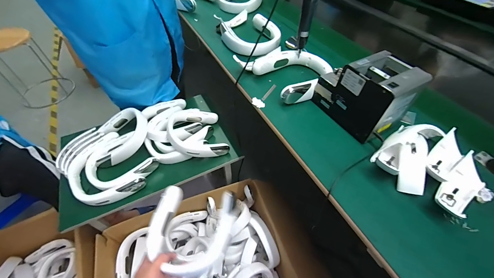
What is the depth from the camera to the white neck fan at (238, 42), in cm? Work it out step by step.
Opposite edges: (217, 31), (280, 31)
Actual size across the line of sight ≈ 23.8 cm
Apparent size = 280 - 217 = 63 px
Focal length ≈ 220 px
Distance from the camera = focal length * actual size / apparent size = 220 * 23.8 / 63 = 83.1 cm
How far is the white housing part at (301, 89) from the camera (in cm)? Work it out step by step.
Opposite edges: (280, 95), (315, 86)
Actual size across the line of sight ≈ 9.8 cm
Apparent size = sqrt((315 - 280)^2 + (95 - 86)^2) = 36 px
Distance from the camera = focal length * actual size / apparent size = 220 * 9.8 / 36 = 59.9 cm
